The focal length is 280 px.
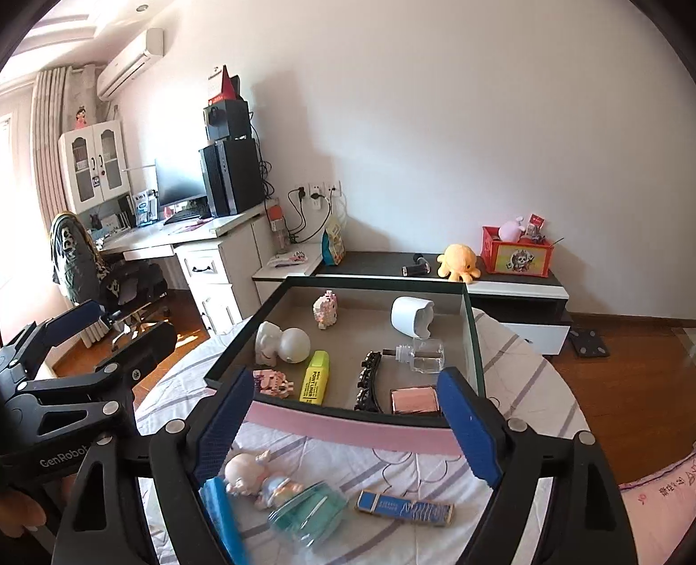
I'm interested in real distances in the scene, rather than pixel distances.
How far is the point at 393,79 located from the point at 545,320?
4.337ft

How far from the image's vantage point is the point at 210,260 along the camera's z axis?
43.52 inches

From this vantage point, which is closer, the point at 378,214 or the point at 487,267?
the point at 487,267

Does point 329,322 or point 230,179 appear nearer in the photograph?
point 329,322

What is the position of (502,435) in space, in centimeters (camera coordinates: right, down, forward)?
(4.8, 4.6, 6.5)

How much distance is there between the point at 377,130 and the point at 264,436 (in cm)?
133.4

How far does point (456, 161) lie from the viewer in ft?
3.855

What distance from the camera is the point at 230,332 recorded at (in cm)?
42.0

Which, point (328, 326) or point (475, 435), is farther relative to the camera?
point (328, 326)

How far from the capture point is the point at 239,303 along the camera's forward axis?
122.0 centimetres

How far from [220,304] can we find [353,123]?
3.604 feet

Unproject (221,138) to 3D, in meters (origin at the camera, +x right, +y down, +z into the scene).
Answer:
(-0.601, -0.704, 1.099)

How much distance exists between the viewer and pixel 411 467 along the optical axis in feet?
0.677

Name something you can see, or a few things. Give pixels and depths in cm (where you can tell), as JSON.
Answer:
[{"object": "low dark shelf", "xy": [385, 260], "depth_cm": 136.9}, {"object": "white computer desk", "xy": [201, 229], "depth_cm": 110.3}, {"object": "orange plush octopus", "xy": [459, 260], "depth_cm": 110.0}, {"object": "black tower", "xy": [233, 175], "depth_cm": 115.3}, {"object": "air conditioner", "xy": [130, 59]}, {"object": "monitor", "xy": [179, 189], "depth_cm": 142.4}]

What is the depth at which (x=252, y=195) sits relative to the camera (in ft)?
4.306

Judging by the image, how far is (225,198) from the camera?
3.908 ft

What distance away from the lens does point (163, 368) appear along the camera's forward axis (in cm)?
134.5

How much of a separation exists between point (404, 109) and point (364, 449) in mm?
1360
